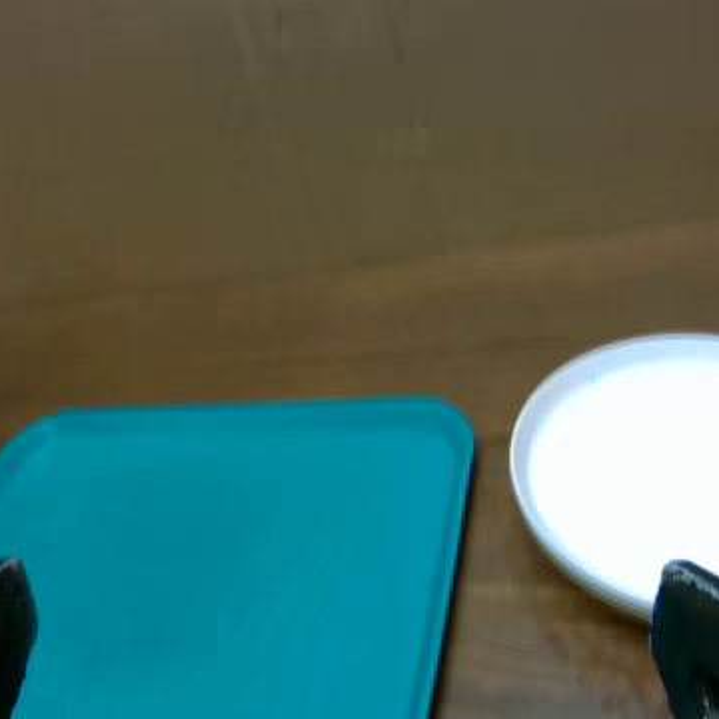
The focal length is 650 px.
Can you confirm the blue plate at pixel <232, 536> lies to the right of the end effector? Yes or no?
no

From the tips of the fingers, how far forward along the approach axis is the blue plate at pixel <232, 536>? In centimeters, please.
26.5 centimeters

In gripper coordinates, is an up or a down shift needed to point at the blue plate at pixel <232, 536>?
down

